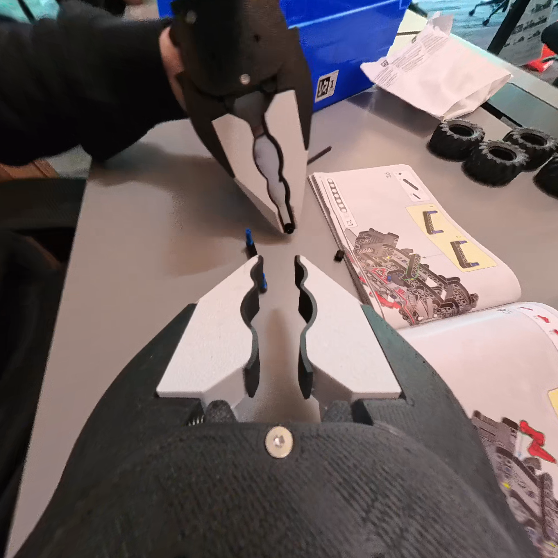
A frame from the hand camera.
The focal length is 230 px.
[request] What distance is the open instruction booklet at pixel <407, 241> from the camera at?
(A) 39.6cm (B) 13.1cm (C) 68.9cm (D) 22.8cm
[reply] D
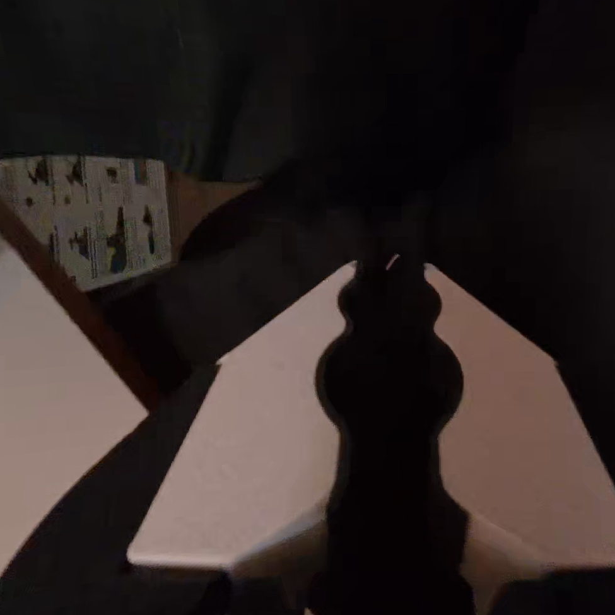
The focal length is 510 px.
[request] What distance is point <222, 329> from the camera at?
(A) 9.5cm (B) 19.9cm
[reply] B
